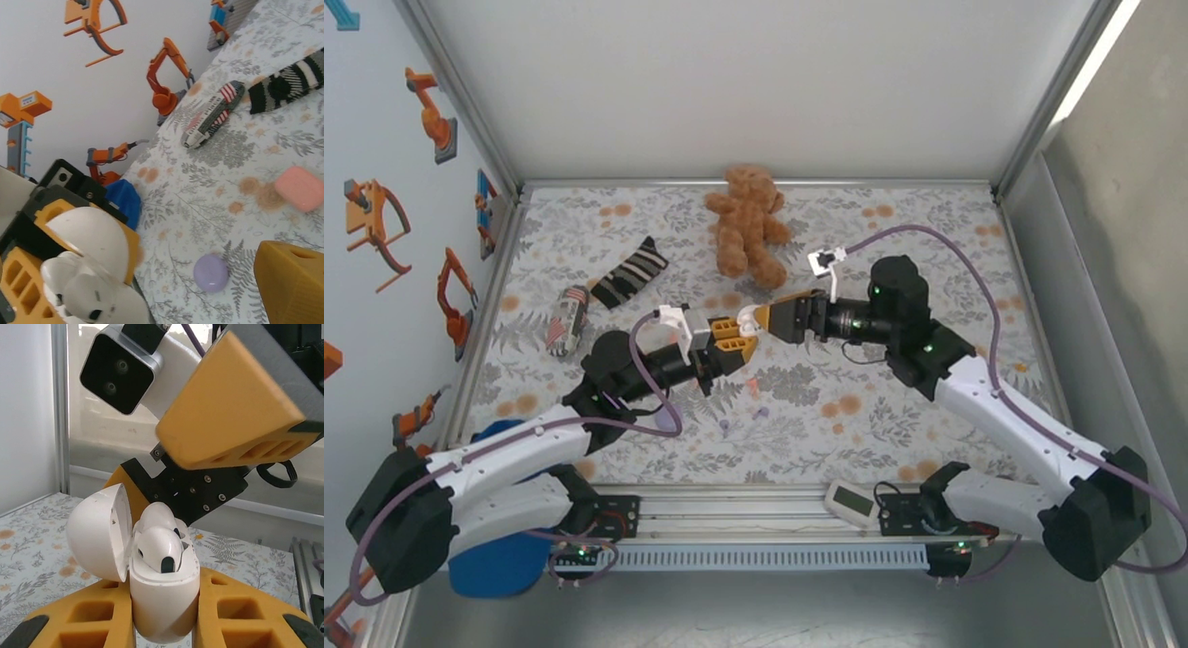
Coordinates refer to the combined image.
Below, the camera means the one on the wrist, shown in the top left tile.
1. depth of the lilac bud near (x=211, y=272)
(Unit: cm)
The camera is 37.4 cm from the lilac bud near (x=211, y=272).
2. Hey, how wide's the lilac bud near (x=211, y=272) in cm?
Something like 4.8 cm.
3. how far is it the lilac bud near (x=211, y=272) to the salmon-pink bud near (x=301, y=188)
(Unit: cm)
It's about 15.8 cm.
